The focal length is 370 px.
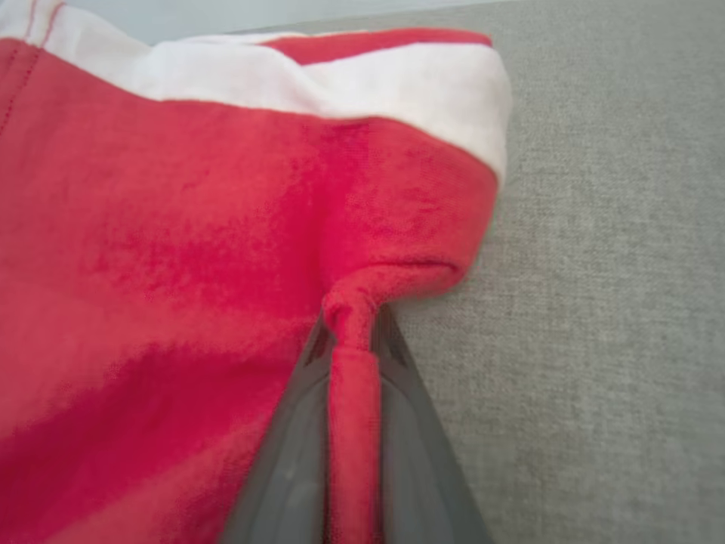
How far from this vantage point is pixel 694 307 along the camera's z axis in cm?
8.6

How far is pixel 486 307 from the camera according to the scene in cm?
9.7

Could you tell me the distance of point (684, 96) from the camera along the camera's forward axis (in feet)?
0.436

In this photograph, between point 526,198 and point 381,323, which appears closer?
point 381,323

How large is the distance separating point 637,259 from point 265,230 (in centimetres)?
9.9

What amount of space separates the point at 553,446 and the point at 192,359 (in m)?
0.084

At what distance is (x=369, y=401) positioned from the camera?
0.227 ft

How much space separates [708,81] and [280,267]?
17.2 cm

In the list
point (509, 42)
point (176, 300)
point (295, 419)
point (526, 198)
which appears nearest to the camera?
point (295, 419)

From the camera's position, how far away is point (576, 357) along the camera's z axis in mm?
85

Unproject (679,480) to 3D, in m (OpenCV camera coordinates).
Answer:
(0.064, 0.042, 0.068)

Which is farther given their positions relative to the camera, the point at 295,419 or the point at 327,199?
the point at 327,199

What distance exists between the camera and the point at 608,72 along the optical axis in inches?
5.92

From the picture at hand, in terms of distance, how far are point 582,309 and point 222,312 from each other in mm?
91

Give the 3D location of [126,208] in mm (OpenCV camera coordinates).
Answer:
(-65, -17, 104)

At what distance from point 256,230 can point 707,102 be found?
0.528 ft

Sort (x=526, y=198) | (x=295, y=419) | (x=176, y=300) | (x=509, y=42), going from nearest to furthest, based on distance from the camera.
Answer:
(x=295, y=419) → (x=176, y=300) → (x=526, y=198) → (x=509, y=42)

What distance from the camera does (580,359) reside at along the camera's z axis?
85 mm

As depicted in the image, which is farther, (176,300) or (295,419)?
(176,300)

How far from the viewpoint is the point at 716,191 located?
0.105m

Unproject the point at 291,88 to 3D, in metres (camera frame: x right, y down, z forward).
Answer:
(-0.019, -0.050, 0.105)

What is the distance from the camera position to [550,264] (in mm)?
101

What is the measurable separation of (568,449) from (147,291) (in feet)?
0.351
